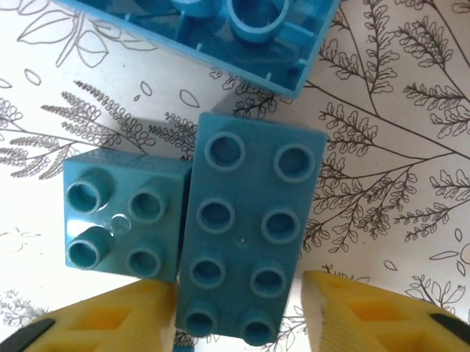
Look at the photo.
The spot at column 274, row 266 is 22 mm above the work surface.
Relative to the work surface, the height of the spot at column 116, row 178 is 19 mm.
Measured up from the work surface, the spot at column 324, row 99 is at 0 mm.
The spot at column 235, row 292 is 20 mm above the work surface.
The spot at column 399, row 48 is 0 mm above the work surface.
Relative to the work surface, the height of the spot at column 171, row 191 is 19 mm.
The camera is 89 mm above the work surface.
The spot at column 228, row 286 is 20 mm above the work surface.
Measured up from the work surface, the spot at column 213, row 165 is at 22 mm.
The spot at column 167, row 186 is 19 mm above the work surface.
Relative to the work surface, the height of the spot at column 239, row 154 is 20 mm.
